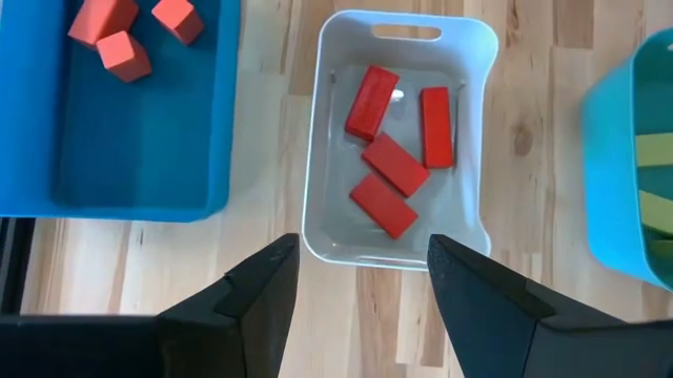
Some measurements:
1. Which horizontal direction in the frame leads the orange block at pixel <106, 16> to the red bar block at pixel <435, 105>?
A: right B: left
A
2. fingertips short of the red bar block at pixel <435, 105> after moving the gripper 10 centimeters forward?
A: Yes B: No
A
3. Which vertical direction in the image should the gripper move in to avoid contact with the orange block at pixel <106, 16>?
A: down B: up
A
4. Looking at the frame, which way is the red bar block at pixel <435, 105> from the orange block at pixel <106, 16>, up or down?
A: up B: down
B
